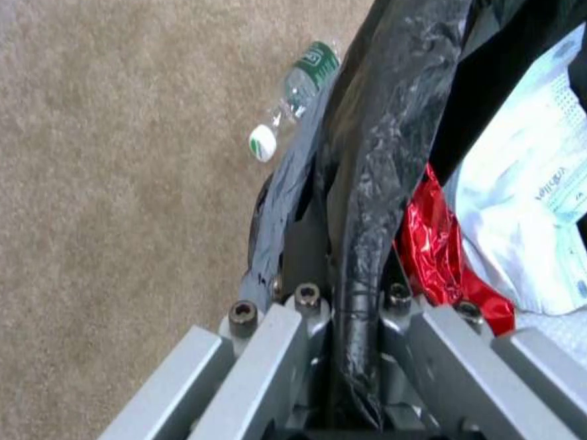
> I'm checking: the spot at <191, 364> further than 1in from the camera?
yes
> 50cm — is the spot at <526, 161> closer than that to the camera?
yes
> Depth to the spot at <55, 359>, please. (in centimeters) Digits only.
30.1
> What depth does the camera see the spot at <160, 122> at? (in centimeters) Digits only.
39.2
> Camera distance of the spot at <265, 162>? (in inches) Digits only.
16.9
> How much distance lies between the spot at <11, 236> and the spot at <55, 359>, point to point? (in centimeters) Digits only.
9.8
